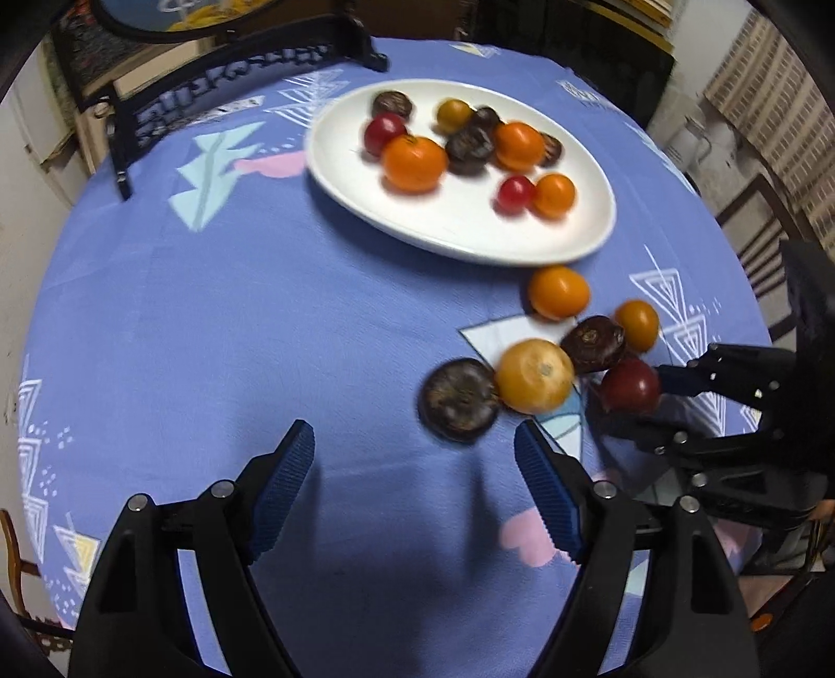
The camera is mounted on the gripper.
gripper aperture needed for the dark brown fruit located at <459, 399>?
A. 9 centimetres
B. 4 centimetres
C. 6 centimetres
Answer: B
Okay, the dark brown fruit located at <459, 399> versus the white plate: which one's closer to the camera?
A. the dark brown fruit
B. the white plate
Answer: A
need distance the white plate located at <453, 220> to the dark brown fruit located at <459, 399>
A. 24 centimetres
B. 13 centimetres
Answer: B
